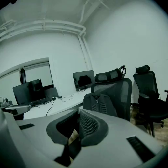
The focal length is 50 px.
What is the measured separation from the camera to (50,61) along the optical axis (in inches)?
41.78

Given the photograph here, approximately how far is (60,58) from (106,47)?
4.801 feet

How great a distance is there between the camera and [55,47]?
3.779ft

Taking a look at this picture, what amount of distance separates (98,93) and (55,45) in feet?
5.750

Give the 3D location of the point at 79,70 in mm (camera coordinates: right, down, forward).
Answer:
(-134, -426, 1512)

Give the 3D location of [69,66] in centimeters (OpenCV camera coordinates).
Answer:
(-40.4, -49.9, 134.4)

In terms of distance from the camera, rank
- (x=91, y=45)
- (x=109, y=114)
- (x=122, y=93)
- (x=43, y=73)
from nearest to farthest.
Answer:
(x=109, y=114), (x=122, y=93), (x=43, y=73), (x=91, y=45)

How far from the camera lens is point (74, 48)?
1.503 metres

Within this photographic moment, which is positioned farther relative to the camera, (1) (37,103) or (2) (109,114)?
(1) (37,103)

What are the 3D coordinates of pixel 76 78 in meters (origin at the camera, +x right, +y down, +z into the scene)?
(-0.174, -0.137, 1.162)

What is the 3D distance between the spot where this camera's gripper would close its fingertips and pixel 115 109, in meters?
0.497

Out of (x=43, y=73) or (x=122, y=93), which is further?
(x=43, y=73)

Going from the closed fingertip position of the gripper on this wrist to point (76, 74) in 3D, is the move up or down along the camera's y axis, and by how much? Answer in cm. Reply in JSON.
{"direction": "up", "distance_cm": 27.0}

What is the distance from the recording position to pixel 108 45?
1.281 m

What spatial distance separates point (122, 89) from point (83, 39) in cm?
240.7

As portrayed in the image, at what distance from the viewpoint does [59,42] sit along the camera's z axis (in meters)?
1.230

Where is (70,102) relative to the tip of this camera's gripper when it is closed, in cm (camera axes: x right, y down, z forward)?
(-18.0, 21.7, 57.0)

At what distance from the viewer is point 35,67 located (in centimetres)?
96.7

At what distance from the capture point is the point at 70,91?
1281 mm

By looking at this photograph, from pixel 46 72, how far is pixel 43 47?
74.5 cm

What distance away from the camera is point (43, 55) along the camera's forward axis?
37.47 inches

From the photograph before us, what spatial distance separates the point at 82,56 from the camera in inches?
65.26

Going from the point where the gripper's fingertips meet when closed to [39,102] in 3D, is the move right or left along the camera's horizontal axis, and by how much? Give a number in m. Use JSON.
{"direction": "left", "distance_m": 0.911}

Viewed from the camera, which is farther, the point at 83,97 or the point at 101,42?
the point at 101,42

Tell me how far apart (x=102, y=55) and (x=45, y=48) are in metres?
1.766

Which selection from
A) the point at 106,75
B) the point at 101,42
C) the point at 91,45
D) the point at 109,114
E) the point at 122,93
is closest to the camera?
the point at 109,114

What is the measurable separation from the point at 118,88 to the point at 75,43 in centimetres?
203.3
